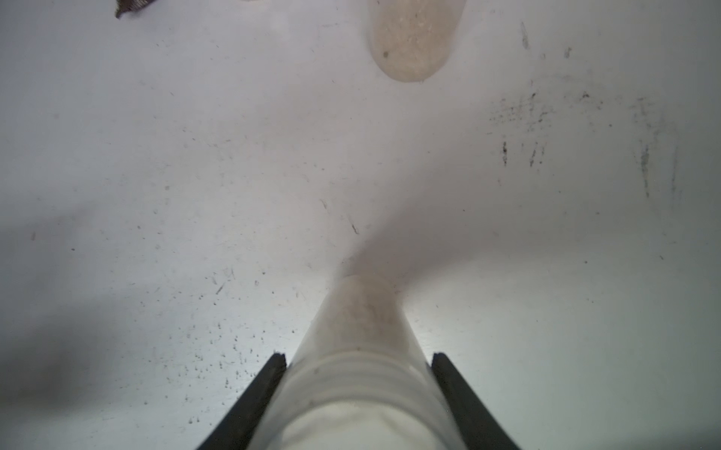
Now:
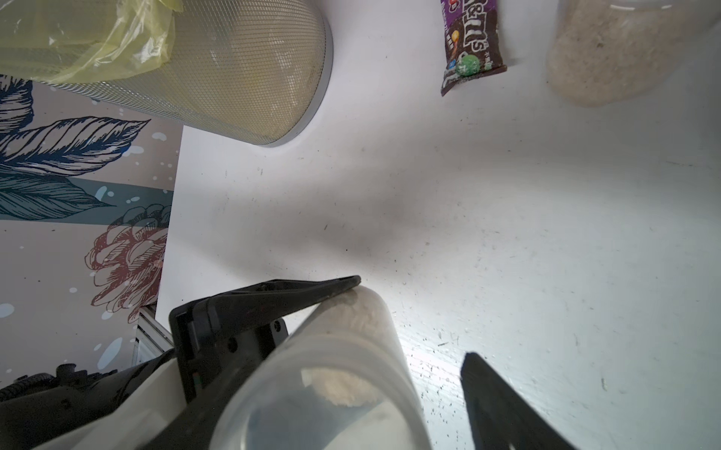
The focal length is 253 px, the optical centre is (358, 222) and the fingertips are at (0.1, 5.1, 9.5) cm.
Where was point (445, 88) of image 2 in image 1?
[127, 13]
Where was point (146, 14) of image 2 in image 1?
out of view
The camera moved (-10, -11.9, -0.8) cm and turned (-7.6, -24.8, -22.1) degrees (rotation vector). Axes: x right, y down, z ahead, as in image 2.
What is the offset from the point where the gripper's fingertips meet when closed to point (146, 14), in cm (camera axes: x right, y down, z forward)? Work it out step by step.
Match in image 1: out of view, so can't triangulate
Depth by eye ≈ 17.7 cm
Right of the camera ≈ -14.9 cm
Down from the camera ≈ -13.6 cm
From the fingertips = (right, down, depth) − fingertips = (-14.9, -13.6, 17.7) − (0.1, 5.1, 9.5) = (-15.0, -18.7, 8.2) cm
Between the fingers? no
